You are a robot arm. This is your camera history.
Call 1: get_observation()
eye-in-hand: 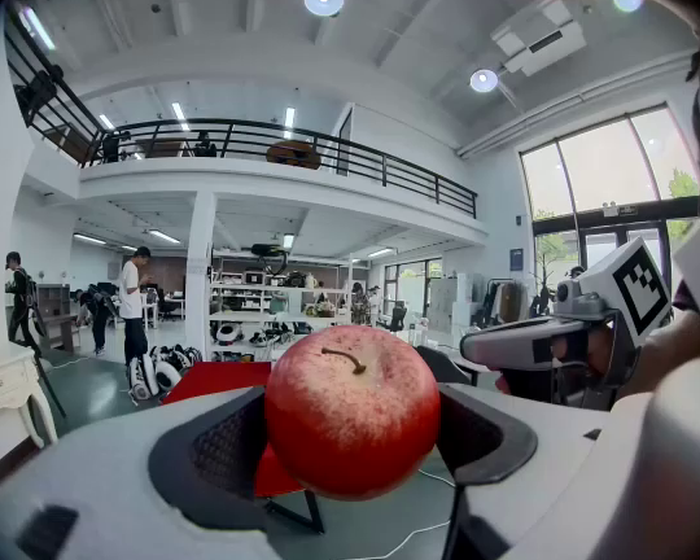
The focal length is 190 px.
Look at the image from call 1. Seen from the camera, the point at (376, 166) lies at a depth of 3.33 meters.
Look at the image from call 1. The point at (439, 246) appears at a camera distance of 5.30 meters.
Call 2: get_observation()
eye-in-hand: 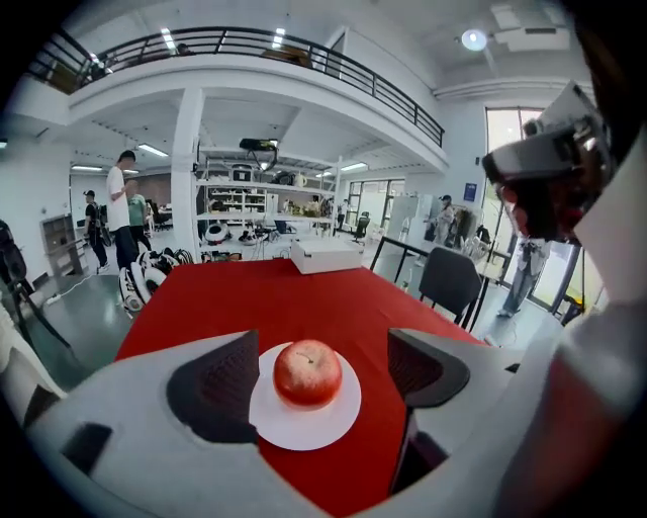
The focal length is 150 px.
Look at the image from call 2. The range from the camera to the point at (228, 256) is 2.45 meters.
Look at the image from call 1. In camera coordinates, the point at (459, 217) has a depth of 3.66 meters.
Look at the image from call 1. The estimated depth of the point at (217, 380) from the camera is 0.72 meters.
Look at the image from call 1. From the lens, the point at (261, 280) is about 2.60 meters away.
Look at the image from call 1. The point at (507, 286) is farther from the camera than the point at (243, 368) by 2.35 meters.
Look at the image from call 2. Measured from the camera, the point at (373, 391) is 0.17 meters away.
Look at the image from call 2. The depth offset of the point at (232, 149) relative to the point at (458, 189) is -1.57 meters.
